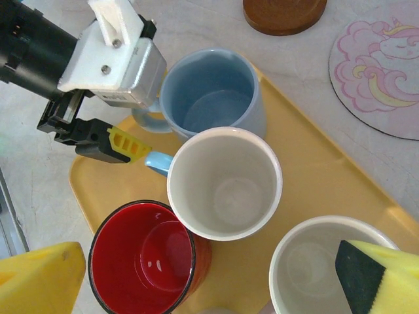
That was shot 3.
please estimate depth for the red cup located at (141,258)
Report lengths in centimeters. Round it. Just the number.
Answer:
27
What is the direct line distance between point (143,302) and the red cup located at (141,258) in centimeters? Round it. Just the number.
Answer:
5
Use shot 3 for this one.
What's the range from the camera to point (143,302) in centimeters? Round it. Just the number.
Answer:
22
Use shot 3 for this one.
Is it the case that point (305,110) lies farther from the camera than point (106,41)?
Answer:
Yes
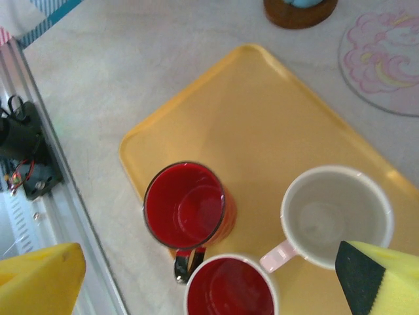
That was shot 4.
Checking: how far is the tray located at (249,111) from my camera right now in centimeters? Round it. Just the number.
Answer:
36
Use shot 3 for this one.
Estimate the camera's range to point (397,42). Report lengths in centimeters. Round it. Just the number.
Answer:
30
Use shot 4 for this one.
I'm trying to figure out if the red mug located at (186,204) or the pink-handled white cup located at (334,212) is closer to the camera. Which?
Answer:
pink-handled white cup
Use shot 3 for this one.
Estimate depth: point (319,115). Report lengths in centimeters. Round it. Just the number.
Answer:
29
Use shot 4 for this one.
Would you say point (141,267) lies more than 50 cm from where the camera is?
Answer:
No
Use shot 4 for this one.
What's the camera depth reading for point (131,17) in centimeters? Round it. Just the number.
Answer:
50
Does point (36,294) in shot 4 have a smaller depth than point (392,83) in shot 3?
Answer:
Yes
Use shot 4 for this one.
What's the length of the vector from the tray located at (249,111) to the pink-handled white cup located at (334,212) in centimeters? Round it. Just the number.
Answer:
17
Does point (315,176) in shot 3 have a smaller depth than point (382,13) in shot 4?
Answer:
Yes
